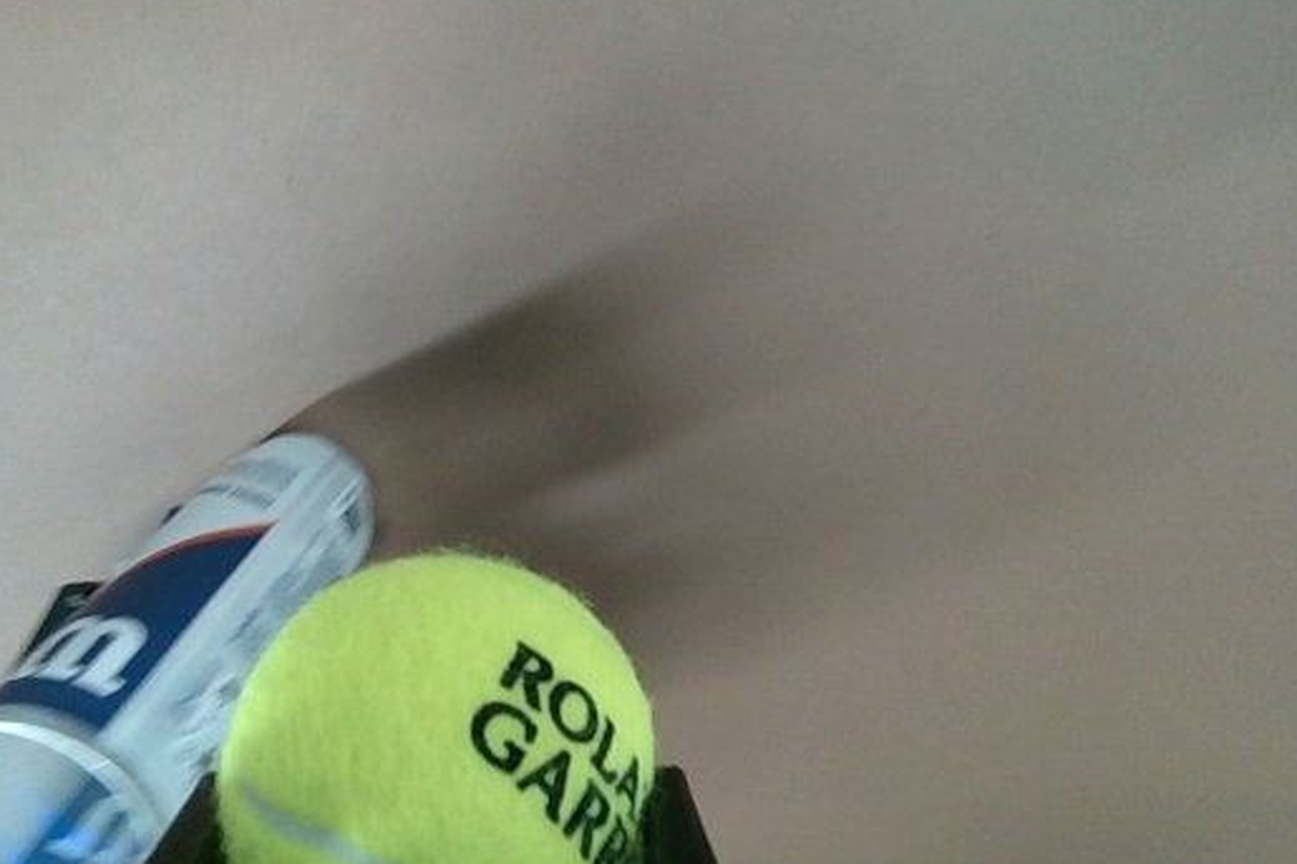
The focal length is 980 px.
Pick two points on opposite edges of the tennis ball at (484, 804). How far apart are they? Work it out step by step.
Real size ≈ 5.9 cm
Endpoints: (220, 767), (639, 826)
Apparent size = √((639 - 220)² + (826 - 767)²) = 423 px
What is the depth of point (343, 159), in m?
0.372
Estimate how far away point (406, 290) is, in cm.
39.4
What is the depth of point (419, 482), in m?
0.442
